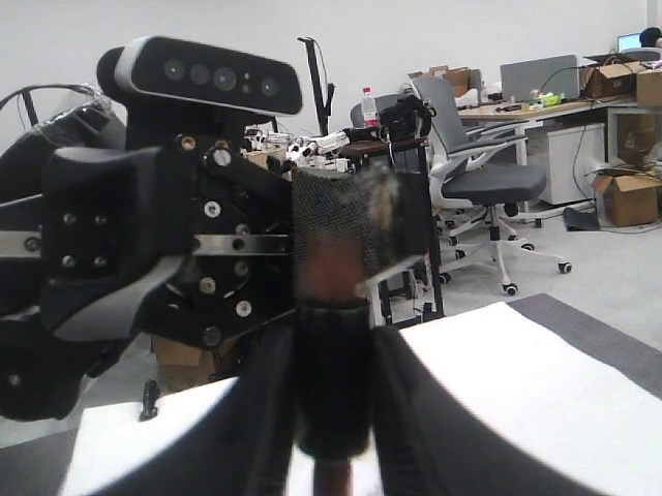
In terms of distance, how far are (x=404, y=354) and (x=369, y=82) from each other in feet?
14.686

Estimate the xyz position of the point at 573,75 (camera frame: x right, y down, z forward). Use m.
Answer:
(1.628, -1.006, 3.441)

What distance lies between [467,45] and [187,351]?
12.077ft

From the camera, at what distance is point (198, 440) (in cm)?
7.2

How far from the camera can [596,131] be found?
11.157 feet

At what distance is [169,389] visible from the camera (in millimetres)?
2124

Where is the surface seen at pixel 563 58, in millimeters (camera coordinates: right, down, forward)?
(1580, -1140, 3490)

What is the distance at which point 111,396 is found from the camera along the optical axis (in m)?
2.201

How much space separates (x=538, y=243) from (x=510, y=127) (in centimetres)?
72.2

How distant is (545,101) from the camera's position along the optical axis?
3.502 meters

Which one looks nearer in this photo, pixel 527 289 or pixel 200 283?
pixel 200 283

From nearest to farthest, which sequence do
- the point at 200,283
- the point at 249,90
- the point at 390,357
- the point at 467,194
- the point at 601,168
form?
the point at 390,357 < the point at 200,283 < the point at 249,90 < the point at 467,194 < the point at 601,168

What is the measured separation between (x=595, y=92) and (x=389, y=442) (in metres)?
3.825

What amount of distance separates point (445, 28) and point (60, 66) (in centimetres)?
308.0

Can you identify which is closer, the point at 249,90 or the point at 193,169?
the point at 193,169

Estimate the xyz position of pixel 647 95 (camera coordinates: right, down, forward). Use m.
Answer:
(1.838, -0.756, 2.979)

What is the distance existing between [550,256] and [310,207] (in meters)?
2.876

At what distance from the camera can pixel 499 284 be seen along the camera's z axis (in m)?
2.633

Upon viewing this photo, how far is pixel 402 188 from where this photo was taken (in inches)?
4.60

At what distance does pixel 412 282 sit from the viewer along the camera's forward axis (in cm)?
262.8

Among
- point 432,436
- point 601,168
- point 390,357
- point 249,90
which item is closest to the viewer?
point 432,436

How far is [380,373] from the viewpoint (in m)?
0.100

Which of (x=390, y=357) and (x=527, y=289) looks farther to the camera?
(x=527, y=289)
